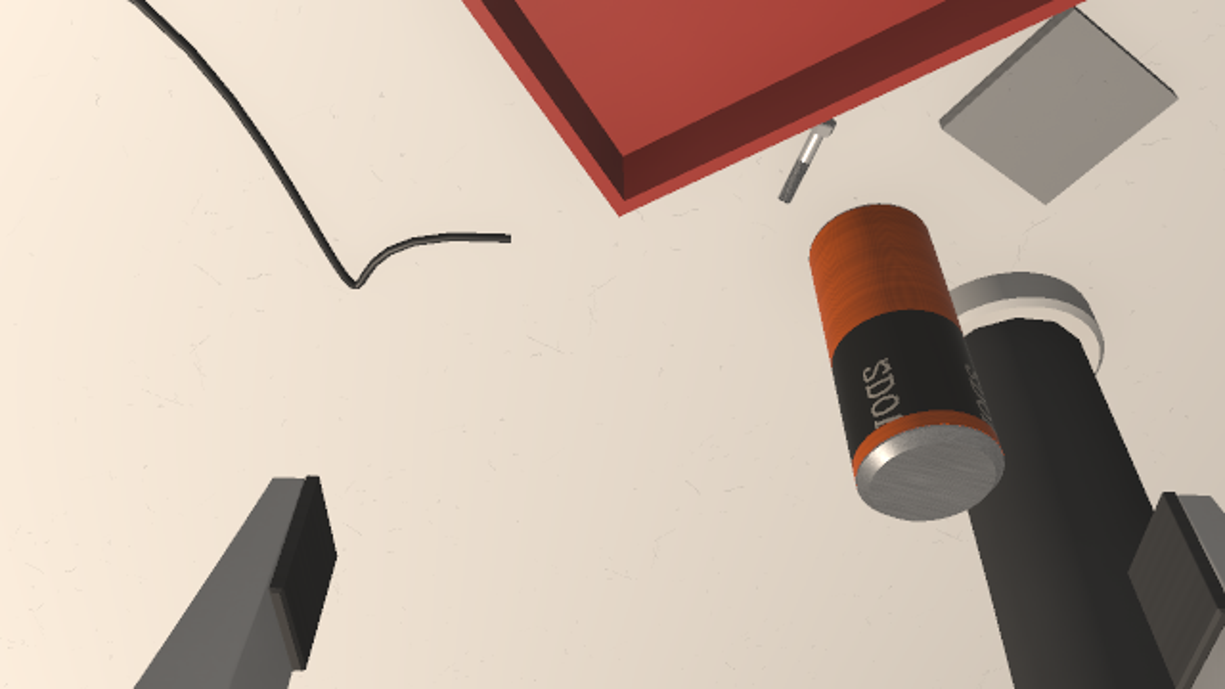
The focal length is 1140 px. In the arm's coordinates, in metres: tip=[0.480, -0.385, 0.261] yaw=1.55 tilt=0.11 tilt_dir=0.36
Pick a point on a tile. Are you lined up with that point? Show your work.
Tile: pixel (1057, 106)
Going straight down, the gripper lands: above the image
Error right in the image ≈ 0.162 m
Error up in the image ≈ -0.130 m
Image right, in the arm's axes = (cos(yaw), sin(yaw)) = (cos(1.55), sin(1.55)) = (0.021, 1.000)
Image up, in the arm's axes = (-sin(yaw), cos(yaw)) = (-1.000, 0.021)
Move = error right × image right + error up × image up = 0.162 × (0.021, 1.000) + (-0.130) × (-1.000, 0.021) = (0.133, 0.159) m
New position = tip + move = (0.480, -0.385) + (0.133, 0.159) = (0.613, -0.226) m
Distance to move = √(0.133² + 0.159²) = 0.207 m
Lined up (within 0.02 m)? 0.207 ≥ 0.02, so no
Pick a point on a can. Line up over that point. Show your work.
Can: pixel (902, 368)
Going straight down, the gripper lands: above the image
Error right in the image ≈ 0.091 m
Error up in the image ≈ -0.179 m
Image right, in the arm's axes = (cos(yaw), sin(yaw)) = (cos(1.55), sin(1.55)) = (0.021, 1.000)
Image up, in the arm's axes = (-sin(yaw), cos(yaw)) = (-1.000, 0.021)
Move = error right × image right + error up × image up = 0.091 × (0.021, 1.000) + (-0.179) × (-1.000, 0.021) = (0.181, 0.087) m
New position = tip + move = (0.480, -0.385) + (0.181, 0.087) = (0.661, -0.298) m
Distance to move = √(0.181² + 0.087²) = 0.201 m
Lined up already (within 0.02 m)? 0.201 ≥ 0.02, so no
